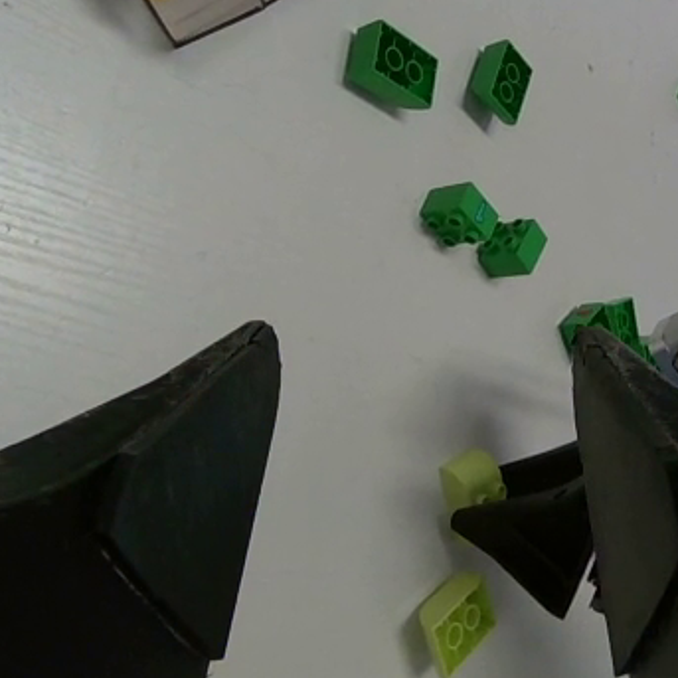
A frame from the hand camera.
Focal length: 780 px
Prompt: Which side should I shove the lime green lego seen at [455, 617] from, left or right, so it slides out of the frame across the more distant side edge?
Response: right

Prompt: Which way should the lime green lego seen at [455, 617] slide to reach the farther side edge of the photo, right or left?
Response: left

